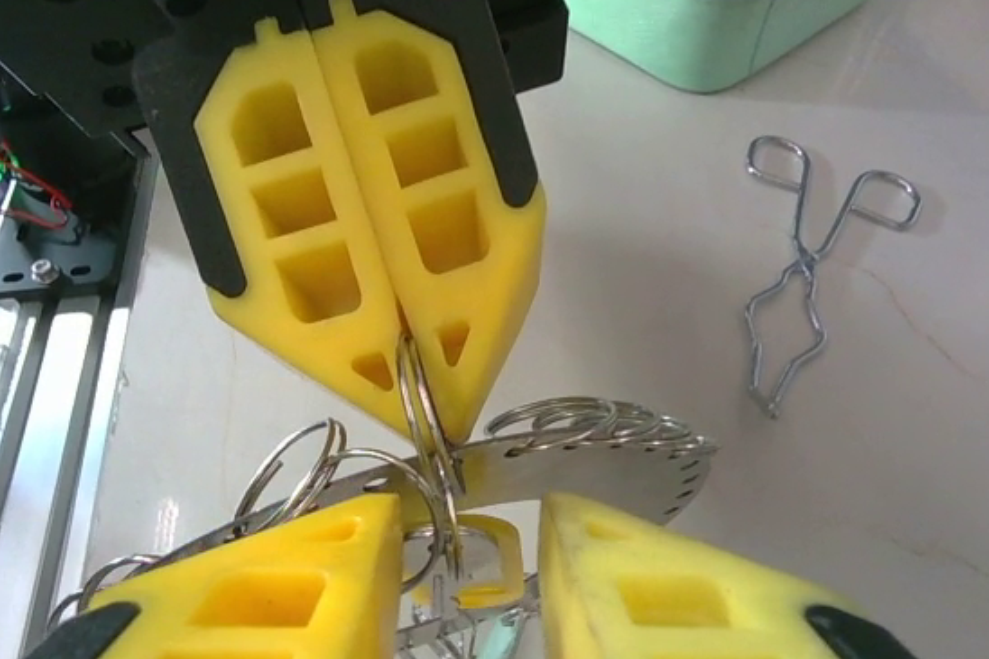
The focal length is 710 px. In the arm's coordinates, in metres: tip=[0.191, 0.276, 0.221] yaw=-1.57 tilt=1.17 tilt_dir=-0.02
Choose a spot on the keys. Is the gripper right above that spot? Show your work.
Keys: at (491, 553)
Going straight down, the gripper lands at: (466, 587)
Offset right in the image ≈ 0.005 m
Offset up in the image ≈ 0.007 m
Image right, in the arm's axes = (cos(yaw), sin(yaw)) = (cos(-1.57), sin(-1.57)) = (0.001, -1.000)
Image up, in the arm's axes = (-sin(yaw), cos(yaw)) = (1.000, 0.001)
Move = offset right × image right + offset up × image up = 0.005 × (0.001, -1.000) + 0.007 × (1.000, 0.001) = (0.007, -0.005) m
Goal = tip + move = (0.191, 0.276) + (0.007, -0.005) = (0.198, 0.271) m
Distance to move = √(0.007² + (-0.005)²) = 0.009 m
Lined up (within 0.02 m)? 0.009 < 0.02, so yes
